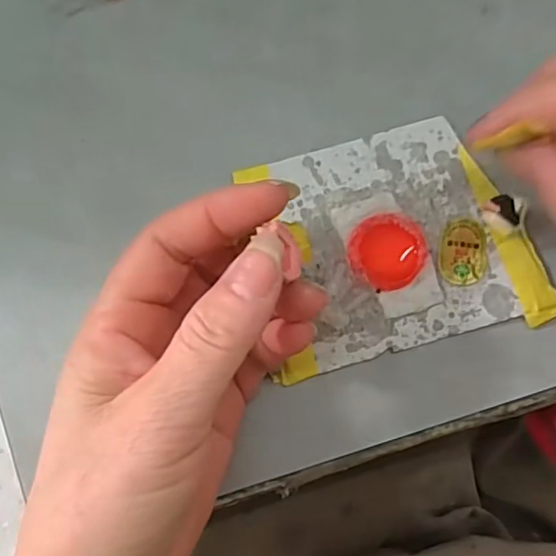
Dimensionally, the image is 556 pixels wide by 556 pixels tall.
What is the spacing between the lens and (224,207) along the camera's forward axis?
0.579ft

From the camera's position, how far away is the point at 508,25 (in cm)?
25.5

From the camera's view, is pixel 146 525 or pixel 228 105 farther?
pixel 228 105

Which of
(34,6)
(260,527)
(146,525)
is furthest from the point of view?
(260,527)

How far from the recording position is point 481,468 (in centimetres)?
38.5

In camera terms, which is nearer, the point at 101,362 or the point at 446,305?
the point at 101,362

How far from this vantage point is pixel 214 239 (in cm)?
18.0

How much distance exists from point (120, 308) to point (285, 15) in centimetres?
15.4

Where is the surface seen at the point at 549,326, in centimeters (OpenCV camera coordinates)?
(11.1, 2.1, 23.4)

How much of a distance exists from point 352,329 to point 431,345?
0.032m

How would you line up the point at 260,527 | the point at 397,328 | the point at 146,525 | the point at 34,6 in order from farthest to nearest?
1. the point at 260,527
2. the point at 34,6
3. the point at 397,328
4. the point at 146,525

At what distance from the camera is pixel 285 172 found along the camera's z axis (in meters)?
0.239

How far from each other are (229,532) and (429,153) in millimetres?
227

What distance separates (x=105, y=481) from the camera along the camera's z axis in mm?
150

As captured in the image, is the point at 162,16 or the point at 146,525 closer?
the point at 146,525

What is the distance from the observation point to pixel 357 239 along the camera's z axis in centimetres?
22.9

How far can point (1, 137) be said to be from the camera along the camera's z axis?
0.792 feet

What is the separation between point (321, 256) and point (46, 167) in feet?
0.401

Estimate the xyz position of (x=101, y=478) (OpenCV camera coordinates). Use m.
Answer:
(-0.050, 0.057, 0.150)

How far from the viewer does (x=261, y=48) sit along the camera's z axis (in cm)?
25.2

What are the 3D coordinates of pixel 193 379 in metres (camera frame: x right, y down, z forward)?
(-0.024, 0.029, 0.155)

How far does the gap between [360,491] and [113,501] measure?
0.194 meters

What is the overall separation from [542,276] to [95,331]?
0.176 meters
